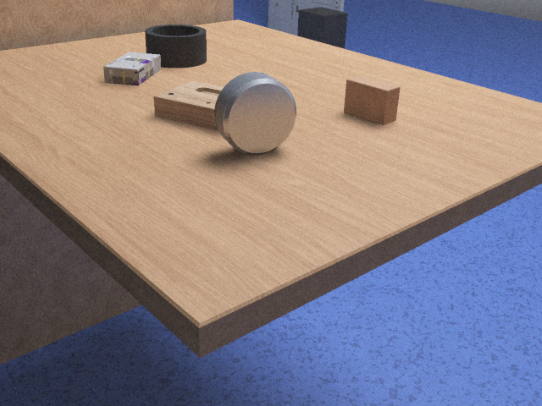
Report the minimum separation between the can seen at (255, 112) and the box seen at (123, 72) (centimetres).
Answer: about 26.3 centimeters
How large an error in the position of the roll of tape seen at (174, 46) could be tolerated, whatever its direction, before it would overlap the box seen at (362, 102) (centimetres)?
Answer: about 29.8 centimeters
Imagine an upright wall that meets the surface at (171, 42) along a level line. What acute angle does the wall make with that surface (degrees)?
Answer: about 0 degrees
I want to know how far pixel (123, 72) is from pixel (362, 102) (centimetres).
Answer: about 34.4 centimeters
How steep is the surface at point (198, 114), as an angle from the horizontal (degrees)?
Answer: about 90 degrees
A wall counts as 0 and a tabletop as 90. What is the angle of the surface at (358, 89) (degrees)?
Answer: about 0 degrees
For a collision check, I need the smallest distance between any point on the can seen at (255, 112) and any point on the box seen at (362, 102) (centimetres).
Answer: about 13.3 centimeters
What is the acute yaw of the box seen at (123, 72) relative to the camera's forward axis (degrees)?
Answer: about 11 degrees
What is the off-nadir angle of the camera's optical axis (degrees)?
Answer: about 63 degrees
